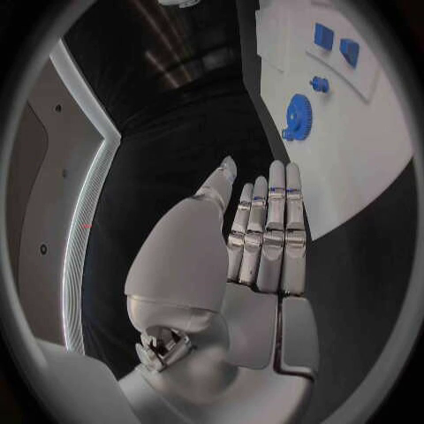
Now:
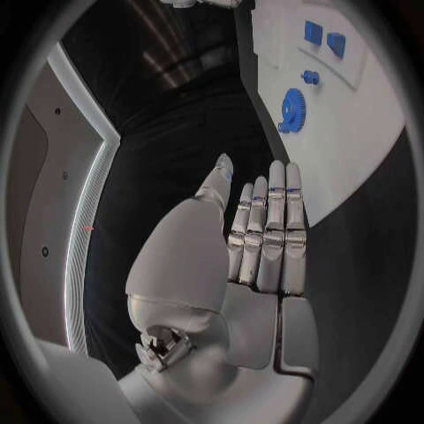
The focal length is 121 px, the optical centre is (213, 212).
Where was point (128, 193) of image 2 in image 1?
[127, 192]
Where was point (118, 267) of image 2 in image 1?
[117, 267]
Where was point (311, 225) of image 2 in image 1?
[313, 238]
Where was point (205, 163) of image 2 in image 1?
[205, 166]
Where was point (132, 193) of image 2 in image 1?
[132, 194]
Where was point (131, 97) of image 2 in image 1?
[132, 96]
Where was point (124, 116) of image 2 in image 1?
[125, 115]
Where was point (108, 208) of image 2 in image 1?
[107, 208]
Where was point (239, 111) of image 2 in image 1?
[241, 113]
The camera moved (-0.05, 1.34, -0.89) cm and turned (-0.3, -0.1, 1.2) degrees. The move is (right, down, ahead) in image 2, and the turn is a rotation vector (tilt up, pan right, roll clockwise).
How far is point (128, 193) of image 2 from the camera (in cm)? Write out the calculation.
Match in image 1: (127, 192)
Lens distortion: too large to triangulate
Estimated depth ≈ 96.1 cm
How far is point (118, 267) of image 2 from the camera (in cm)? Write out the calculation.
Match in image 1: (117, 267)
Lens distortion: too large to triangulate
Estimated depth ≈ 78.5 cm
